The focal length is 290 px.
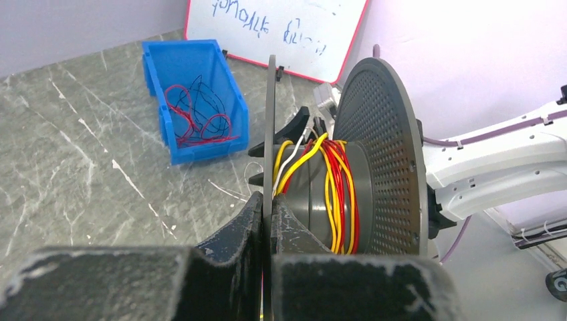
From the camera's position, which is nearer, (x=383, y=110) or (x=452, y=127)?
(x=383, y=110)

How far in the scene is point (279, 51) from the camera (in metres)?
0.751

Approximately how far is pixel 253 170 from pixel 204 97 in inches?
8.48

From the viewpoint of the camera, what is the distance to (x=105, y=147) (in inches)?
21.46

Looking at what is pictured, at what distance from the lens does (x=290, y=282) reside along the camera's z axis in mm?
32

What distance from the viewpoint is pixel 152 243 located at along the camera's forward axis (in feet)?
1.585

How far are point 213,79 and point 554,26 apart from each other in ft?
2.217

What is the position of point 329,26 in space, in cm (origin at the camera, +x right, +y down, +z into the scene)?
(11.8, -34.4, 72.8)

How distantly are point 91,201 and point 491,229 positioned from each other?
0.899 meters

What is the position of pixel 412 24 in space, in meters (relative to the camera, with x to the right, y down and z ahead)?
(0.312, -0.330, 0.686)

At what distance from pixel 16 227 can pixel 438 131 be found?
2.994ft

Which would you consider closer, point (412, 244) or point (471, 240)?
point (412, 244)

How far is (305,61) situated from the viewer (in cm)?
76.7

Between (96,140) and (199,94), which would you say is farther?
(199,94)

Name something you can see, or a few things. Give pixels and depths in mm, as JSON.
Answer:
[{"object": "dark grey plastic spool", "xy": [382, 154], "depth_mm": 164}]

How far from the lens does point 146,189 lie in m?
0.528

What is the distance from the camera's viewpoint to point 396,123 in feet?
0.492

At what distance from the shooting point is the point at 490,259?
67.6 centimetres
